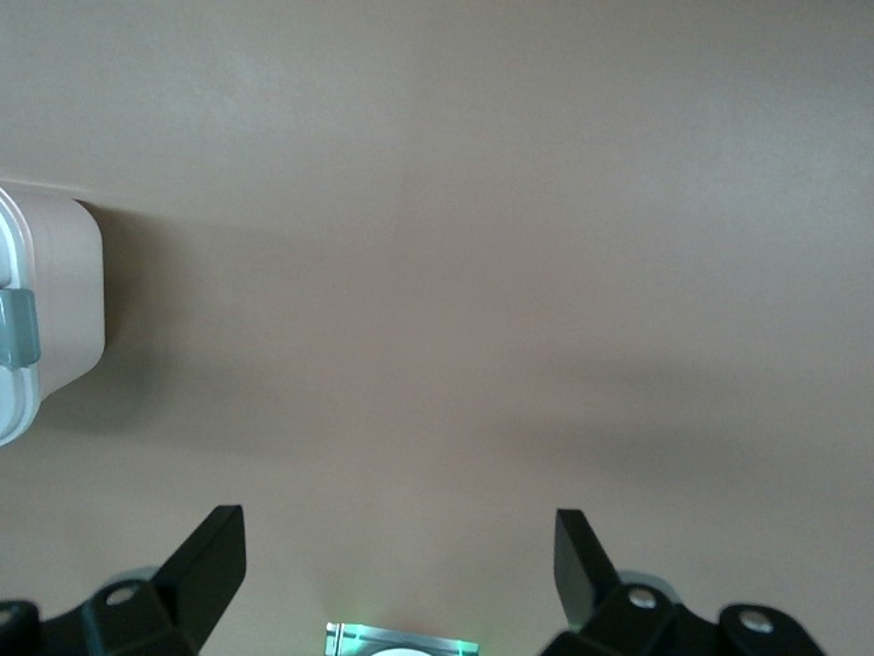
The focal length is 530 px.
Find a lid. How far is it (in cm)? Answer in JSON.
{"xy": [19, 335], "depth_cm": 42.1}
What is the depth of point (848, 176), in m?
0.526
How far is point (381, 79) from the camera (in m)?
0.515
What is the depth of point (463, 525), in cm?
63.2
